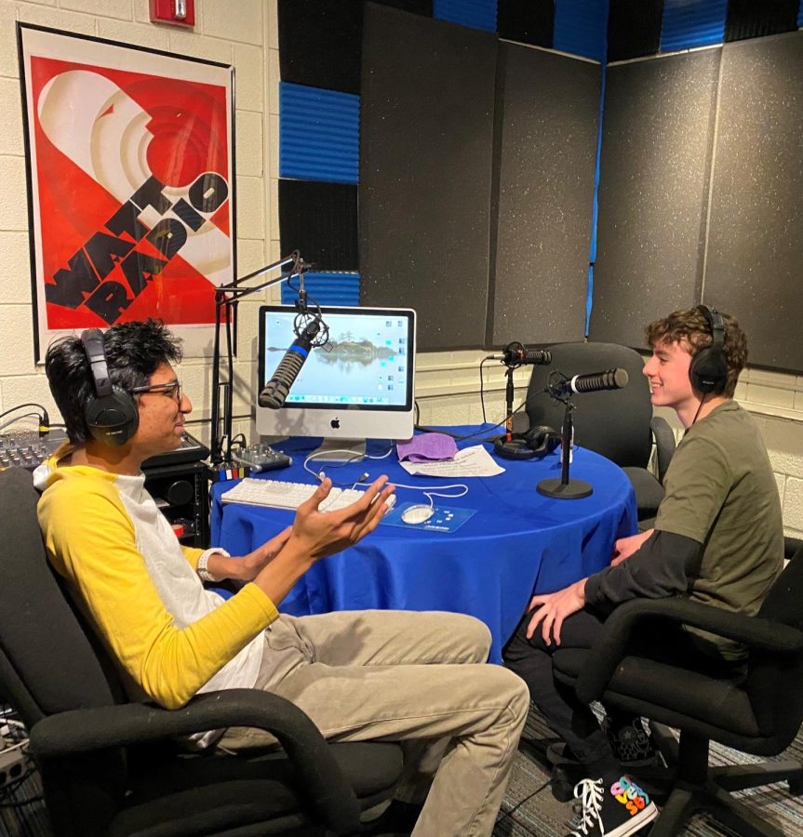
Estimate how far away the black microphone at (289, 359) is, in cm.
197.9
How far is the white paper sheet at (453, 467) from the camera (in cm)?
244.9
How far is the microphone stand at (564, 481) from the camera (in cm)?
223.2
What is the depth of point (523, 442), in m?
2.594
